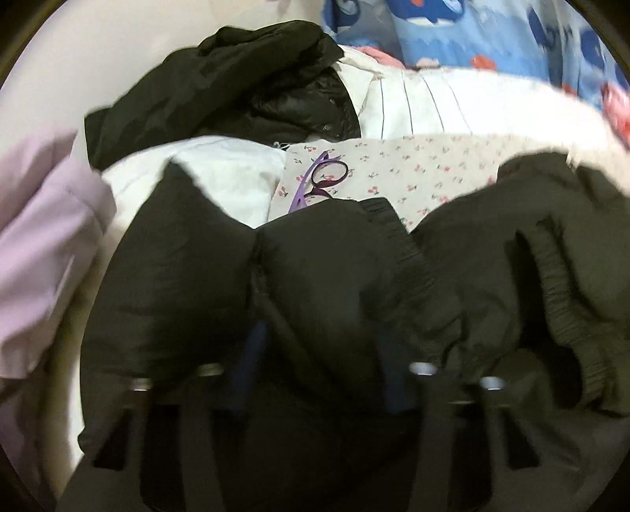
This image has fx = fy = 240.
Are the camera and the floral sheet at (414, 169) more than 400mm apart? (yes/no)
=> No.
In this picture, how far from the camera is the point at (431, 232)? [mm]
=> 150
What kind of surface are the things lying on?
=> They are lying on what looks like a bed with pale, patterned bedding.
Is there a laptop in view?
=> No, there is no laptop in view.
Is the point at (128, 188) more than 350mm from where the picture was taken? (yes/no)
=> No.
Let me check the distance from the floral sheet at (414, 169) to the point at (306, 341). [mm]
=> 268
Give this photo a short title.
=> Dark clothes piled on bedding
